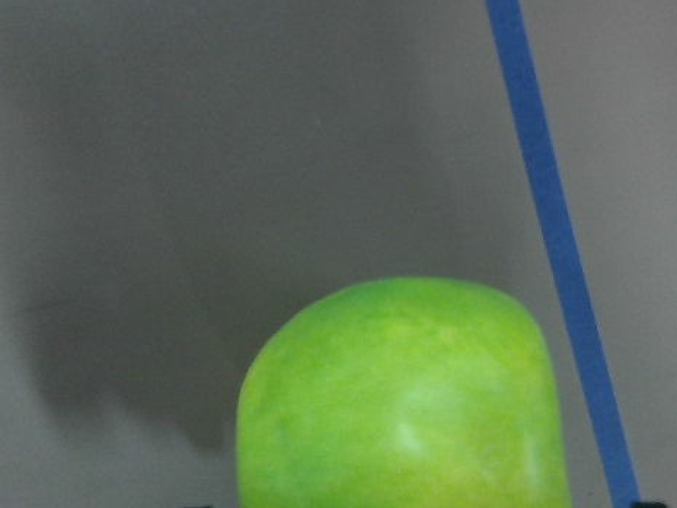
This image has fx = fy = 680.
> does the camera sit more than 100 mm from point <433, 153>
yes
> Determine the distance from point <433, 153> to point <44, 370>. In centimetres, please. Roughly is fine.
About 12 cm apart.
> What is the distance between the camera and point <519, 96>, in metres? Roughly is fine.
Looks like 0.20 m.
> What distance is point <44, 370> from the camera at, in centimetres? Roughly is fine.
It's roughly 18 cm from the lens.
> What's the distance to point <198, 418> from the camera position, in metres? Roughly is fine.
About 0.19 m.
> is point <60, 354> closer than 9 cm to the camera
no
